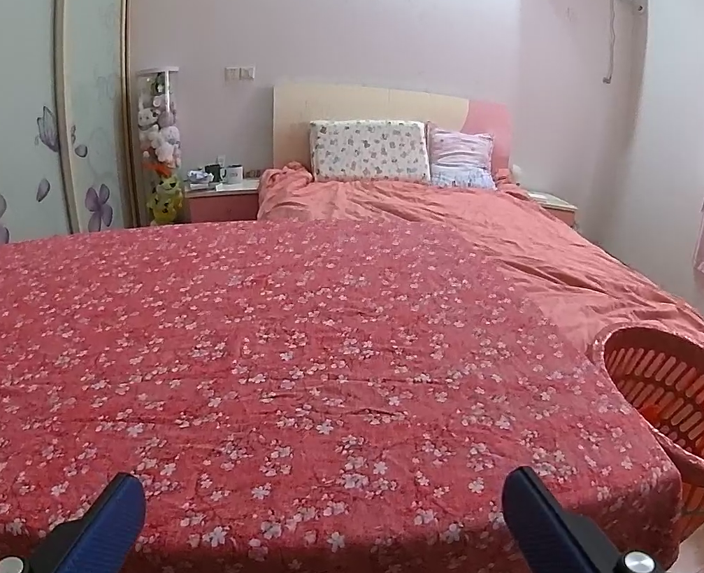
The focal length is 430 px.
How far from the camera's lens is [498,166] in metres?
2.651

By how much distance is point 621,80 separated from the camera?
2615mm

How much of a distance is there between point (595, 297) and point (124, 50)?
2.642 m

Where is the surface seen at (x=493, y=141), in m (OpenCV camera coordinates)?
(0.915, -0.962, 2.611)

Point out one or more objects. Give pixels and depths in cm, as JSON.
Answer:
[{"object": "red flowered cloth", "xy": [215, 371], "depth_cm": 32.5}]

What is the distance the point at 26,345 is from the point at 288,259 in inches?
13.07

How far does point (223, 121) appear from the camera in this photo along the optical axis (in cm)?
238.8

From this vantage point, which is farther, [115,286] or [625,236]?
[625,236]

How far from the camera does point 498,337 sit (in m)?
0.407

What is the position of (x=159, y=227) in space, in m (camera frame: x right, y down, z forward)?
(-0.321, -0.107, 0.674)

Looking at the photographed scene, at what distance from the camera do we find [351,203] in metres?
1.914

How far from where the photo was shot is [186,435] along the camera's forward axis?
25.8 centimetres

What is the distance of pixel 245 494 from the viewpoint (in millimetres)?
220

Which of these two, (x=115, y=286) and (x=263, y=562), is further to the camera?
(x=115, y=286)

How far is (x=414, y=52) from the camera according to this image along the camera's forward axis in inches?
94.73

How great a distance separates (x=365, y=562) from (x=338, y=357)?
7.16 inches

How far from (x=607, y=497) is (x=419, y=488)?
0.135 meters

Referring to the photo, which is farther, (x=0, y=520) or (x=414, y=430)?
(x=414, y=430)
